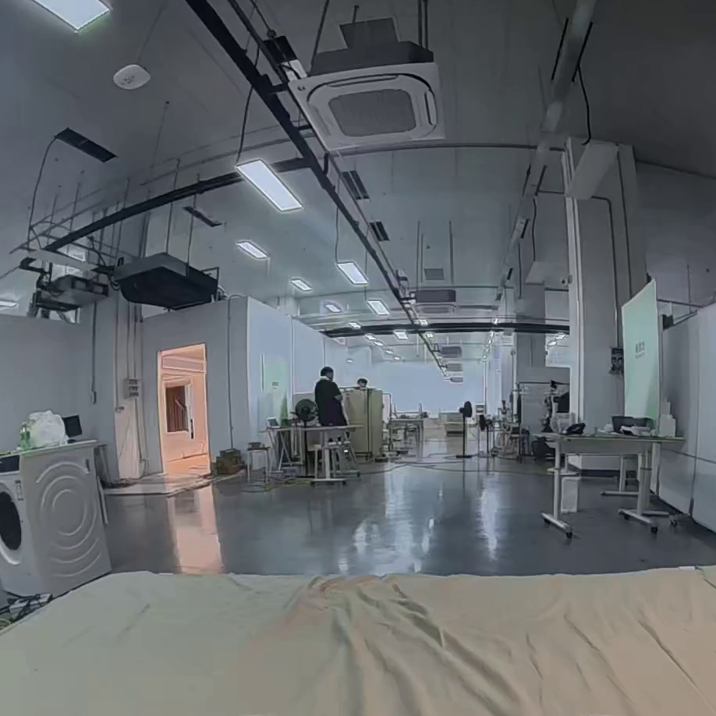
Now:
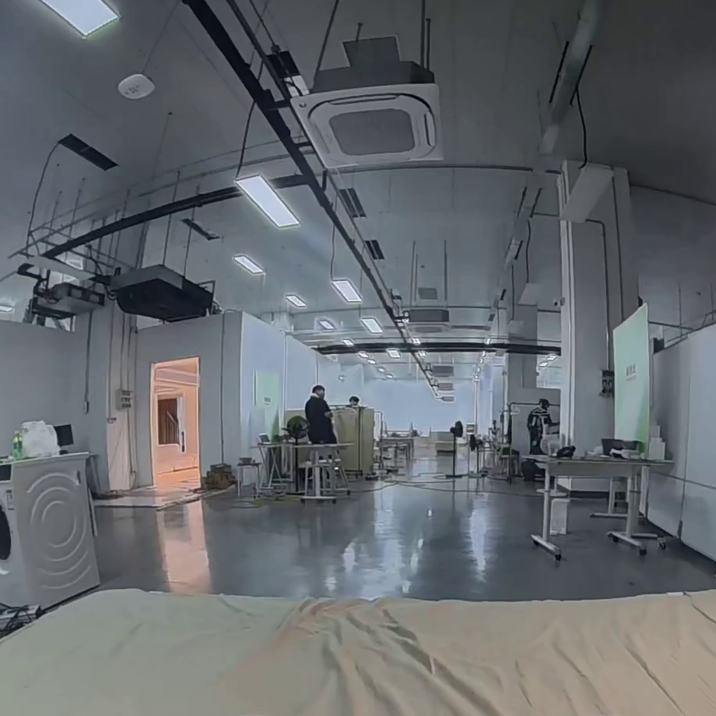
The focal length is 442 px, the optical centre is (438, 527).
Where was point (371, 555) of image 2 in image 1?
[383, 535]
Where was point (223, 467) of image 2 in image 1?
[232, 452]
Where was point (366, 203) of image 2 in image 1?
[369, 185]
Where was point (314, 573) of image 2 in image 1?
[326, 554]
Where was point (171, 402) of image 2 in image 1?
[179, 390]
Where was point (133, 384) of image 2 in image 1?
[140, 373]
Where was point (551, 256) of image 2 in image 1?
[557, 234]
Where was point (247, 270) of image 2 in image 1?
[251, 255]
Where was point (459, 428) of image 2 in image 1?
[469, 409]
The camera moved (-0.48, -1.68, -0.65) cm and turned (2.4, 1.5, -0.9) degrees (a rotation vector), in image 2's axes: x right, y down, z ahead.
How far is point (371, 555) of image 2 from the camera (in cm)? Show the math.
Match in image 1: (383, 535)
Lens distortion: small
Corrected for the turn = (383, 535) rotated by (-2.4, -1.5, 0.9) degrees = (371, 553)
Disparity in y = 553 - 555 = -2 px, too small to triangulate
Depth by eye ≈ 328.9 cm
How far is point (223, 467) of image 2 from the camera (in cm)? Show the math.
Match in image 1: (232, 452)
Lens distortion: too large to triangulate
Depth by eye ≈ 641.1 cm
